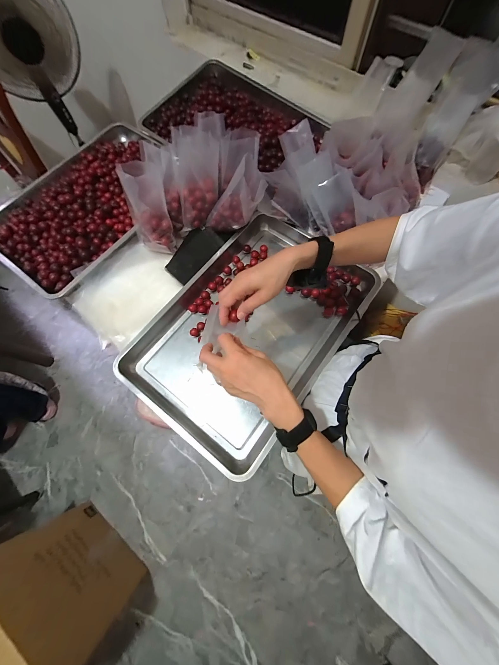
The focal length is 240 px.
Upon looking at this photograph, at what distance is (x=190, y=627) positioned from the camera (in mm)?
1097

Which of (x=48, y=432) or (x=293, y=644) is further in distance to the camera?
(x=48, y=432)

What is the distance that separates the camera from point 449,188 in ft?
2.55

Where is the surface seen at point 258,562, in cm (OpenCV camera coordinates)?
(4.5, 110.1, 115.3)

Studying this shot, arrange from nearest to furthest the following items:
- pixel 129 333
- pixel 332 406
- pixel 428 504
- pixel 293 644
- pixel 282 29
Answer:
pixel 428 504
pixel 332 406
pixel 129 333
pixel 282 29
pixel 293 644

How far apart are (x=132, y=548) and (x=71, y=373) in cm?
100.9

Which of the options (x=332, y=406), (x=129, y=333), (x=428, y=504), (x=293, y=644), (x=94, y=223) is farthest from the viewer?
(x=293, y=644)

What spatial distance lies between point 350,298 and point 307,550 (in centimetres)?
127.9

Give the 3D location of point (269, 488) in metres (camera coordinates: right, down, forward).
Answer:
(0.101, 0.797, 1.234)

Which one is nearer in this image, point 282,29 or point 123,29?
point 282,29

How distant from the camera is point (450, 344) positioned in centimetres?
22.0

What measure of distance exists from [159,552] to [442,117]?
198.7cm

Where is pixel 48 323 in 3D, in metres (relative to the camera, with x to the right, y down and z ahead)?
(-1.348, -0.063, 1.618)

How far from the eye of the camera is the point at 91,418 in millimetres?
1390

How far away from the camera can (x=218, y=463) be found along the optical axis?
1.586ft

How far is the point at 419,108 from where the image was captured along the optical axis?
71.4cm

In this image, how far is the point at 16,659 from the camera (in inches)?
25.56

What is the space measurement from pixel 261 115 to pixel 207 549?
1850mm

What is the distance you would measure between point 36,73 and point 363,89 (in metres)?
1.43

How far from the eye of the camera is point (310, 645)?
3.438 feet

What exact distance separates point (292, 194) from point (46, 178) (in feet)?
2.56

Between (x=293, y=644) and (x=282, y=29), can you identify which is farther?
(x=293, y=644)

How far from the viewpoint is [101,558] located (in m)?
1.05
